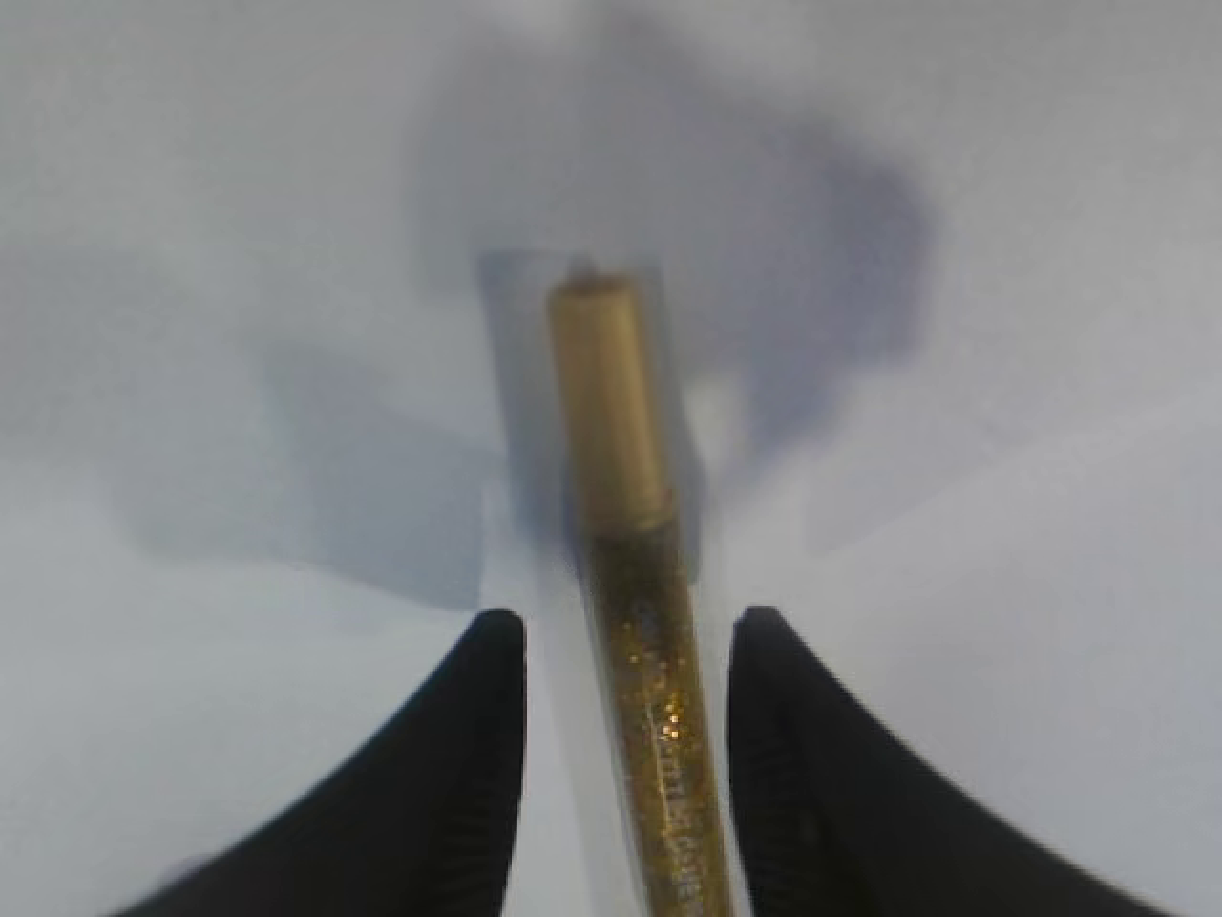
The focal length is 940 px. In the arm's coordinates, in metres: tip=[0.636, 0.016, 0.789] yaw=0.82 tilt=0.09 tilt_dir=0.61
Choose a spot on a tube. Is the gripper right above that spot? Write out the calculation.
Tube: pixel (640, 633)
Spot straight below the gripper: (624, 640)
Offset right in the image: about 0.001 m
Offset up in the image: about 0.001 m
Image right, in the arm's axes = (cos(yaw), sin(yaw)) = (cos(0.82), sin(0.82)) = (0.682, 0.731)
Image up, in the arm's axes = (-sin(yaw), cos(yaw)) = (-0.731, 0.682)
Move = offset right * image right + offset up * image up = 0.001 * (0.682, 0.731) + 0.001 * (-0.731, 0.682) = (0.000, 0.001) m
New position = tip + move = (0.636, 0.016) + (0.000, 0.001) = (0.636, 0.017) m
Distance to move = sqrt(0.000^2 + 0.001^2) = 0.001 m
Lined up (within 0.02 m)? 0.001 < 0.02, so yes
